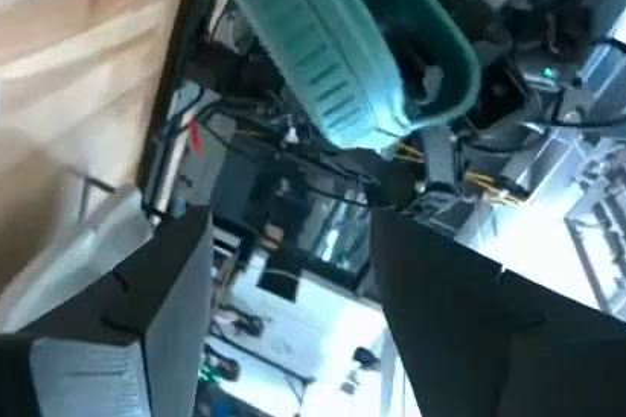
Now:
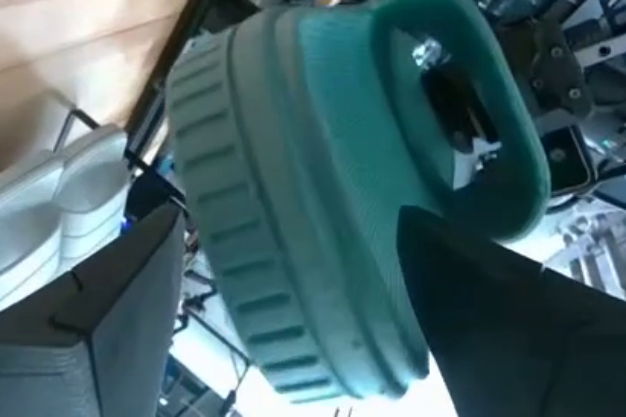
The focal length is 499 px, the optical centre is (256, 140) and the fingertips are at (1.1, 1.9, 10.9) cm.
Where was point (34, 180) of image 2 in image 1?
[73, 249]
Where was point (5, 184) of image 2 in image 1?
[50, 259]
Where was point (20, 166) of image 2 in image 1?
[57, 242]
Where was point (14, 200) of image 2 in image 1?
[59, 270]
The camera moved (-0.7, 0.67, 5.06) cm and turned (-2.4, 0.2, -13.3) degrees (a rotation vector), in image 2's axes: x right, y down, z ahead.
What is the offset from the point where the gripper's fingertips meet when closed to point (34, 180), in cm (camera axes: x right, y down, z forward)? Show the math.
In image 1: (73, 249)
Lens distortion: small
With the camera's turn undone = (73, 249) rotated by (2.4, -0.2, 13.3) degrees = (55, 183)
Parallax in x = 55 - 34 = 21 px
Pixels from centre = 55 - 256 = -201 px
Depth = (focal length * move right - pixels from centre * move ahead) / parallax = (499 * (-0.7) - (-201) * 5.06) / 21 = (-349.3 - (-1017.06)) / 21 = 667.76 / 21 = 31.8 cm
Right of the camera ≈ -14.3 cm
Down from the camera ≈ 2.6 cm
From the fingertips = (right, down, depth) - fingertips = (-14.3, 2.6, 31.8) - (1.1, 1.9, 10.9) = (-15.4, 0.7, 20.9) cm
Between the fingers? no
